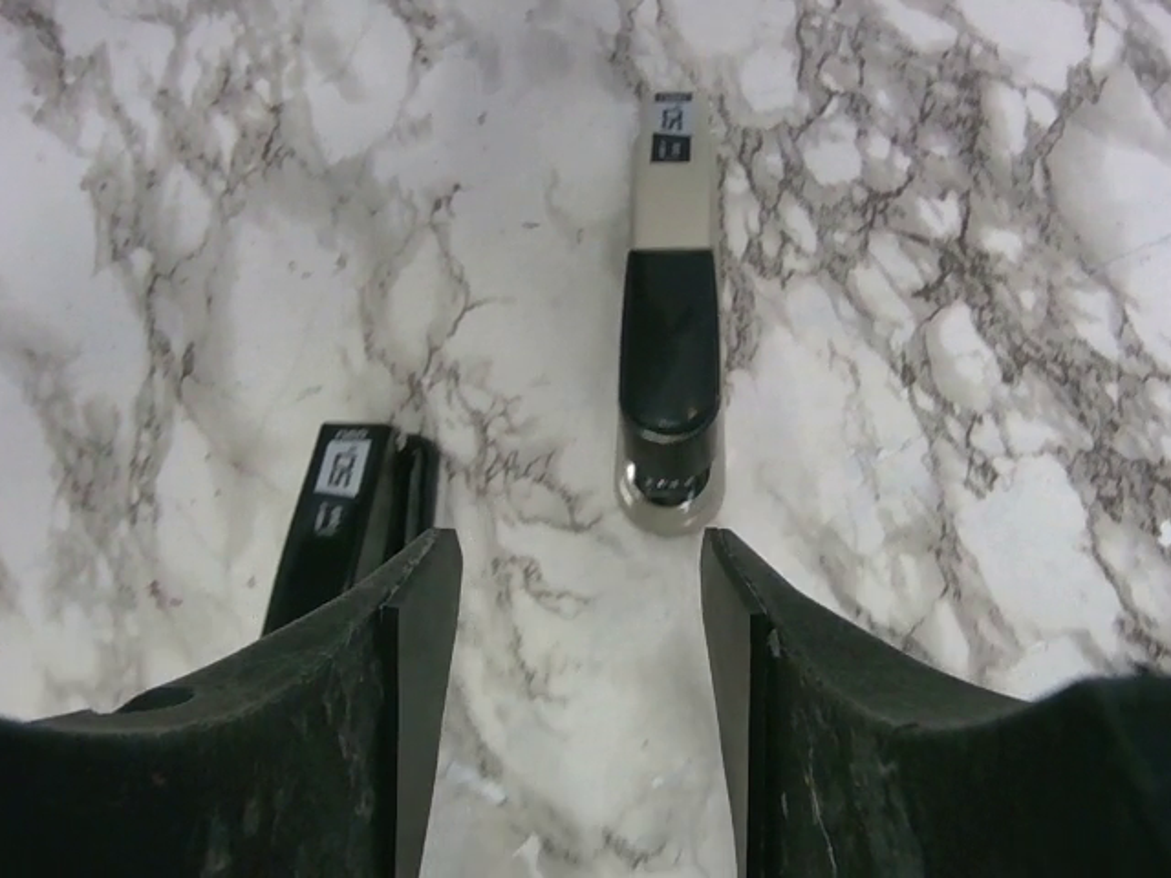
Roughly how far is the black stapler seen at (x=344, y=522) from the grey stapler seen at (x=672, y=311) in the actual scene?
approximately 0.112 m
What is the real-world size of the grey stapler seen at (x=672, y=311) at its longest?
approximately 0.152 m
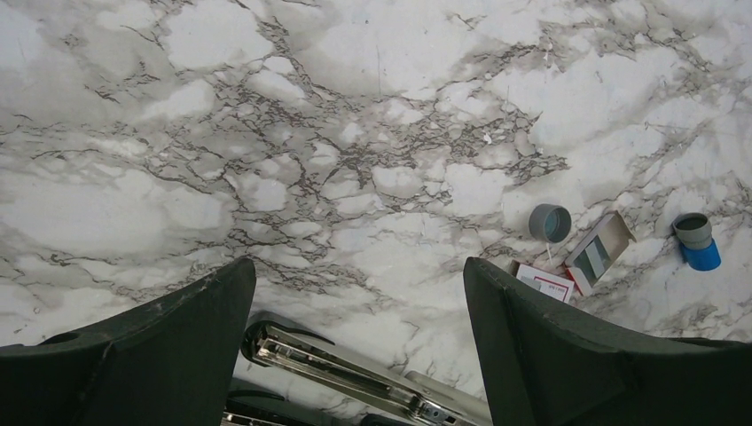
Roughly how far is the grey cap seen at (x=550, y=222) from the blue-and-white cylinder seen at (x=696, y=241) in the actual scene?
approximately 0.195 m
